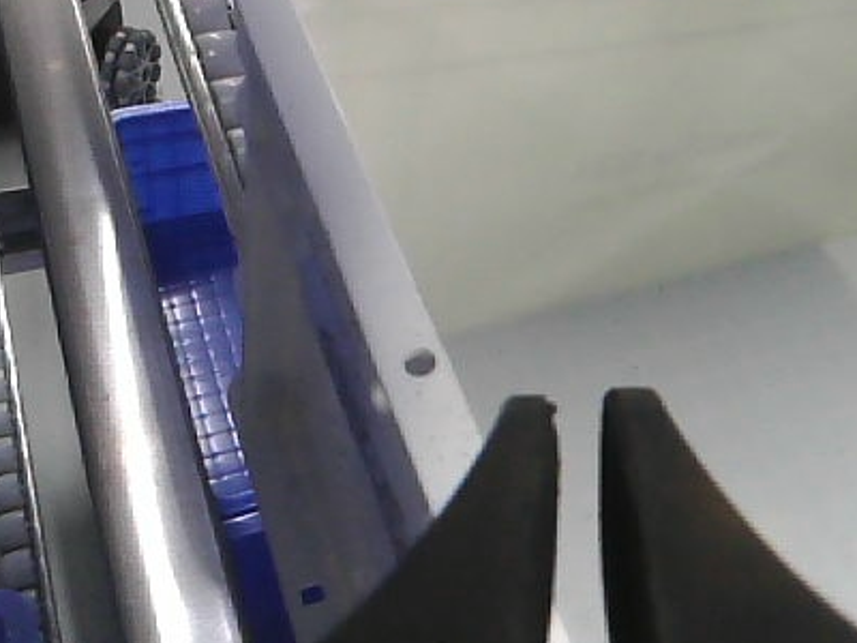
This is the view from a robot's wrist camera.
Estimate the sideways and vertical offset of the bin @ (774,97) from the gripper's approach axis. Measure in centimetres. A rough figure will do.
Shift 8 cm to the right and 5 cm down.
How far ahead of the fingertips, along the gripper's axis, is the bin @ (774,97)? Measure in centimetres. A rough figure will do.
31 cm along the approach axis.
